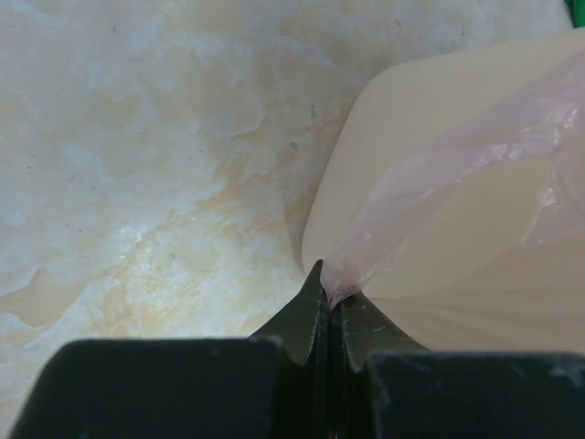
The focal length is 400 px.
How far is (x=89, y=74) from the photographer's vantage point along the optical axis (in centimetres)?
20.5

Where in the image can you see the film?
(505, 155)

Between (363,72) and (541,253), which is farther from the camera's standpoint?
(363,72)

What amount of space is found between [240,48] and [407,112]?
10.3 centimetres

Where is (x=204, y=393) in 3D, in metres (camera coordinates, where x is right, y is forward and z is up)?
(-0.007, 0.034, -0.014)

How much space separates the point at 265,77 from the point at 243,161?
5.3 cm

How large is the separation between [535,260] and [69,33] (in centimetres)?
27.5

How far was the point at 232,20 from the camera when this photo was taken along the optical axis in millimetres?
226

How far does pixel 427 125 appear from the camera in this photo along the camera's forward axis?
208mm

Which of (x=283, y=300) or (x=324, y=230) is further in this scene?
(x=283, y=300)

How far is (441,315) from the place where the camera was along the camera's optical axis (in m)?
0.229

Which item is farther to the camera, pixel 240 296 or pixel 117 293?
pixel 240 296

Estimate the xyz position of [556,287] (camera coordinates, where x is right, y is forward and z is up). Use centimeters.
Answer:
(15.6, 21.8, -4.0)

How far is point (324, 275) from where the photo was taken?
131 mm

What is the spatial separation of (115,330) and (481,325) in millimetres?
217

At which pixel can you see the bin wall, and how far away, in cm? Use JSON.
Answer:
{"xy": [413, 110], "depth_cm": 22.1}

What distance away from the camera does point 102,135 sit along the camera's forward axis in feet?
0.704

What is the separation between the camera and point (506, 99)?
17.8cm

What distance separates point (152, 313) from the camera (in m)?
0.249
